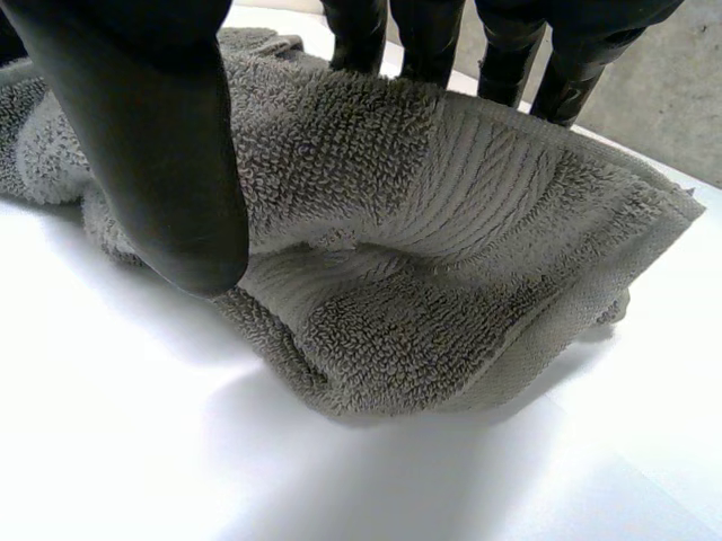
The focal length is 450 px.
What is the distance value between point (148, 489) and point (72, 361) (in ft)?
0.197

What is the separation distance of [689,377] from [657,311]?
0.163 feet

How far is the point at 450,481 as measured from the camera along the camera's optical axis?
6.01 inches

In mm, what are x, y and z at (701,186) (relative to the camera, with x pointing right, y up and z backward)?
(422, 99, -540)

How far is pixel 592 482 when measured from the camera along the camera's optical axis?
0.529 ft

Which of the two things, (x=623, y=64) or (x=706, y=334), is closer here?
(x=706, y=334)

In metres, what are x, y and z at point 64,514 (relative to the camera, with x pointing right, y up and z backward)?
(-0.085, -0.073, -0.129)

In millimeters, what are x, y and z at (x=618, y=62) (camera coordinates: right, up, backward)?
(352, 275, -592)

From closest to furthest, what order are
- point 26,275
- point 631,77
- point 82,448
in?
1. point 82,448
2. point 26,275
3. point 631,77

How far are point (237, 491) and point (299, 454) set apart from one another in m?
0.023

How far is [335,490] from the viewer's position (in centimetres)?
14.4

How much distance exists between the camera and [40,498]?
0.428 ft

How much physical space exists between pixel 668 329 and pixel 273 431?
0.713 feet

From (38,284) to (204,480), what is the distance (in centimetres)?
11.6

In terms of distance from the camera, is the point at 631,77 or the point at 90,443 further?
the point at 631,77

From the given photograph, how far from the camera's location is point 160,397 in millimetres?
159

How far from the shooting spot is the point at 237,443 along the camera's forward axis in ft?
0.495

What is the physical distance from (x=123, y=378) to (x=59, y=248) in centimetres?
8.5

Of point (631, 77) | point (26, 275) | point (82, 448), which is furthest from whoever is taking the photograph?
point (631, 77)

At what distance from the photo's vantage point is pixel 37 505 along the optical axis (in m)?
0.129

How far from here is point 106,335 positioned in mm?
175

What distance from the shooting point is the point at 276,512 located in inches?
5.38

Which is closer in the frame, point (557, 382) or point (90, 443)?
point (90, 443)
